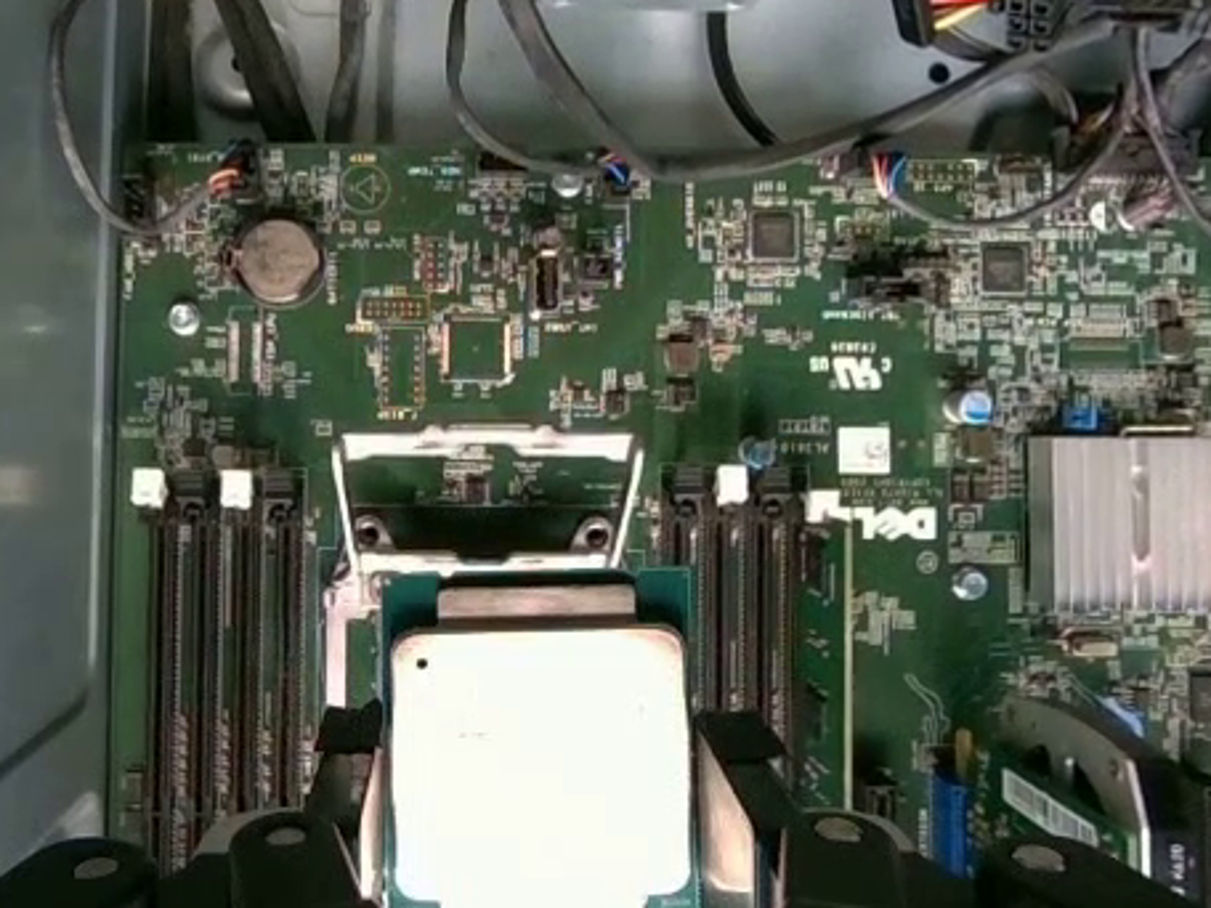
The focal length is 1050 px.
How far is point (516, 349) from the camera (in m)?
0.261
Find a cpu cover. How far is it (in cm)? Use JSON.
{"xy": [484, 444], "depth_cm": 26.0}
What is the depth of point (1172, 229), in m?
0.264
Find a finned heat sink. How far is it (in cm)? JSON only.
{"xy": [1130, 527], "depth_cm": 24.8}
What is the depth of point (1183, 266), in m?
0.263
